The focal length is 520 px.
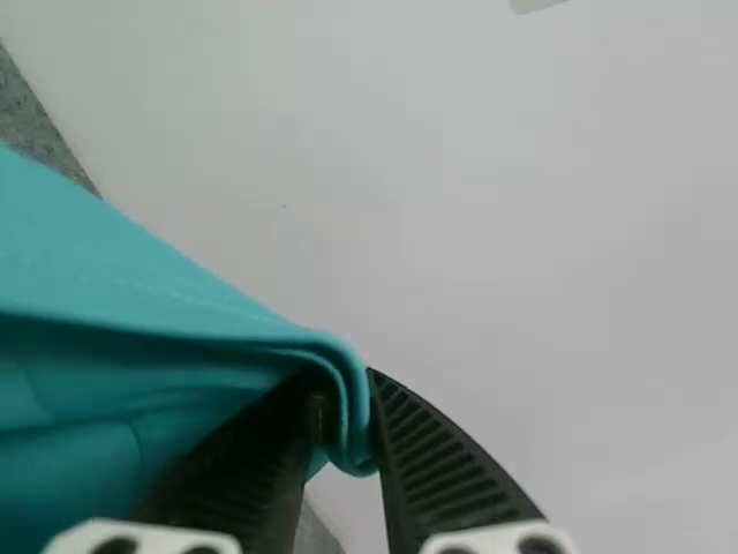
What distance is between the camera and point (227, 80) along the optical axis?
37.9 centimetres

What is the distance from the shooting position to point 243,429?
10.4 cm

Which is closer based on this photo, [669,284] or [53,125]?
[53,125]

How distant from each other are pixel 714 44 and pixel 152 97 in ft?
1.360

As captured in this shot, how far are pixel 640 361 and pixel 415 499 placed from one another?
0.434m

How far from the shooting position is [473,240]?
438mm

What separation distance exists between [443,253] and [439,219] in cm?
3.0

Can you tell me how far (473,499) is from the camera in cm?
8.5

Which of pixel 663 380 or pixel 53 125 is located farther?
pixel 663 380

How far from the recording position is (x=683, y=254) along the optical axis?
1.405 ft

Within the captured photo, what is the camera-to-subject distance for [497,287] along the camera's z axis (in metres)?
0.446

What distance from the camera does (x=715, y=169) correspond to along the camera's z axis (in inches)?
16.08

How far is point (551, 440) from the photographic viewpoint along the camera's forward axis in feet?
1.591

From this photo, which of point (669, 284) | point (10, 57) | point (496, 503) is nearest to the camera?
point (496, 503)

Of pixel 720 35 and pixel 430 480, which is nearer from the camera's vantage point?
pixel 430 480

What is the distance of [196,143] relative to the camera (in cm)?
39.9

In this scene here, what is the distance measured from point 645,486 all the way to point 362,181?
1.297ft

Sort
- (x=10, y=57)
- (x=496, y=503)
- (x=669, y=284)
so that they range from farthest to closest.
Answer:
(x=669, y=284)
(x=10, y=57)
(x=496, y=503)

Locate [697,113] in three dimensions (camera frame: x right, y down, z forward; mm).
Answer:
(241, -125, 397)

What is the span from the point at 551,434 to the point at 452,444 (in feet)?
1.399

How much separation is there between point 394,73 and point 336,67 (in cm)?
4.4

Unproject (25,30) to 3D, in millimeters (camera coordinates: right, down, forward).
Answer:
(-241, -168, 351)

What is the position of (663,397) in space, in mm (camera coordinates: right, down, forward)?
(253, 107, 467)
